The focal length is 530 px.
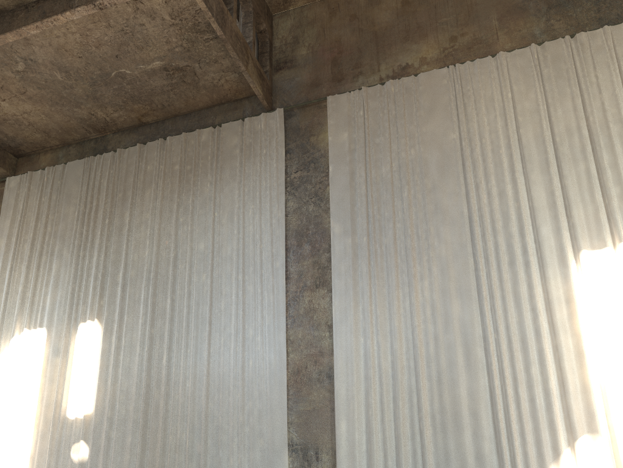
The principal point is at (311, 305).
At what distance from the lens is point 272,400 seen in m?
9.56

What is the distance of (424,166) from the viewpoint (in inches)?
392

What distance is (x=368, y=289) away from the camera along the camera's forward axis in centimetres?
955

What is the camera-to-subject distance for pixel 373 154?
34.1ft

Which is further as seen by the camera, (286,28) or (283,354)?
(286,28)

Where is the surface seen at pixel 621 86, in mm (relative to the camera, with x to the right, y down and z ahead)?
(5355, -3787, 9236)

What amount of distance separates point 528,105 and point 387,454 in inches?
263

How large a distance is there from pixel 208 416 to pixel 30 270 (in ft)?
20.1

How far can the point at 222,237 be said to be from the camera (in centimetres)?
1102

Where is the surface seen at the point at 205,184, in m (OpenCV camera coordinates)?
(-2.28, -2.62, 11.56)

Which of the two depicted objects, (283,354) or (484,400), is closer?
(484,400)

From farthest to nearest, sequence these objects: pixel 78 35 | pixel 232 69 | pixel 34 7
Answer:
pixel 232 69
pixel 78 35
pixel 34 7

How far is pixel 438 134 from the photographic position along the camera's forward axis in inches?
397

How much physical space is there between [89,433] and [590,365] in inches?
362

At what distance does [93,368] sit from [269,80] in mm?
7262

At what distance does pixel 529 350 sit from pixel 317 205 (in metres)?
4.84

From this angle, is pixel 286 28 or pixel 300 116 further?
pixel 286 28

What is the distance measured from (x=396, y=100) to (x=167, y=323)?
20.9 ft

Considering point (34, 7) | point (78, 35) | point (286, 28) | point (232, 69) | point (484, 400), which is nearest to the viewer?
point (484, 400)

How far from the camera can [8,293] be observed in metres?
12.5

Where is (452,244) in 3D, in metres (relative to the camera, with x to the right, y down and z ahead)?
(2.47, -1.09, 9.35)

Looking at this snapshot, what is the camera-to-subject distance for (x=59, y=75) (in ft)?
37.3

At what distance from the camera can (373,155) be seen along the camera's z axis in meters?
10.4
